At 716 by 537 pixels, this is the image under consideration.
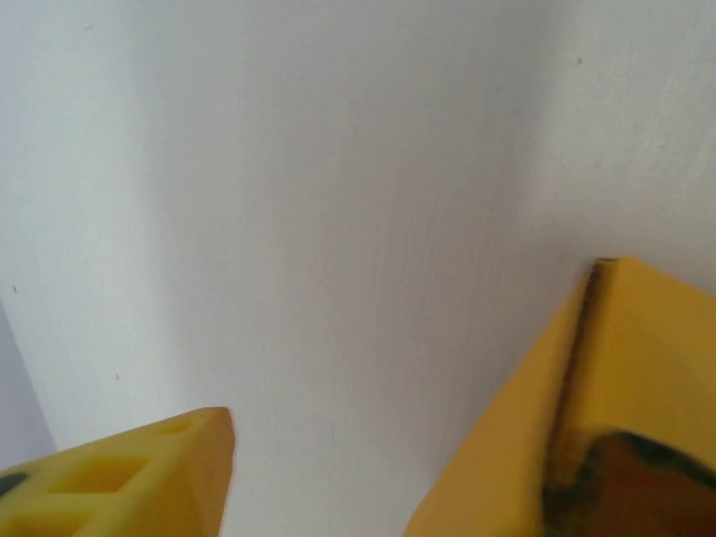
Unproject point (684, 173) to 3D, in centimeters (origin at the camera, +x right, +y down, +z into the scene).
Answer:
(5.6, -1.6, 7.3)

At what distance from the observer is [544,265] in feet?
0.303

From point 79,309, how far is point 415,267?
0.243 meters

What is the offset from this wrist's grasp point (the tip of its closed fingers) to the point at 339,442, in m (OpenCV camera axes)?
(-0.007, 0.027, 0.063)

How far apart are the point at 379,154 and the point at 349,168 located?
0.033 ft

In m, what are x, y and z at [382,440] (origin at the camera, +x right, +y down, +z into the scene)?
(0.009, 0.055, 0.142)

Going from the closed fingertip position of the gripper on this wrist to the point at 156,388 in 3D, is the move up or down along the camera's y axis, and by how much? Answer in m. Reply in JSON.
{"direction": "down", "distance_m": 0.031}

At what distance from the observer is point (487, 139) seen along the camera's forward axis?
9.1 cm

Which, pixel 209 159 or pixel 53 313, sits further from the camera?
pixel 53 313

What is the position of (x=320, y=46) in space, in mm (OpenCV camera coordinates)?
(-8, -54, 107)

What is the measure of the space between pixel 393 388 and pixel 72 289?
0.744 ft

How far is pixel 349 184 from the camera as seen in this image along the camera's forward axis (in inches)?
4.54

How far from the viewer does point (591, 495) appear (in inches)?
2.42

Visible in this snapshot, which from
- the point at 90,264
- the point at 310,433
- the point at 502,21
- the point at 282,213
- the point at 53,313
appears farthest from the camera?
the point at 53,313

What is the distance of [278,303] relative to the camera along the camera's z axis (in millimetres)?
150

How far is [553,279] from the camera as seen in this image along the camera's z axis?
9.2 cm

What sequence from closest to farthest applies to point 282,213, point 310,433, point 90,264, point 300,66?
point 300,66 → point 282,213 → point 310,433 → point 90,264

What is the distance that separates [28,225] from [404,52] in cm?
27.9

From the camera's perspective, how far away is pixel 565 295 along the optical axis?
92mm

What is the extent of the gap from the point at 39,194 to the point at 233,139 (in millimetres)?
177

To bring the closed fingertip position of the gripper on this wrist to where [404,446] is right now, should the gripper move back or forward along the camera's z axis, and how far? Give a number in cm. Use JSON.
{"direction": "forward", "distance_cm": 4.4}

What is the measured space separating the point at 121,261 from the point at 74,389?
7.37 inches

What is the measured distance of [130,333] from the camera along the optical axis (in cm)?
23.5

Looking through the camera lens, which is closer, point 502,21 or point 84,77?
point 502,21

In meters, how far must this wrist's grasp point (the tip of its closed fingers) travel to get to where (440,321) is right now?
0.035

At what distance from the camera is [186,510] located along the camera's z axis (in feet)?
0.239

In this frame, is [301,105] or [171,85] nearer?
[301,105]
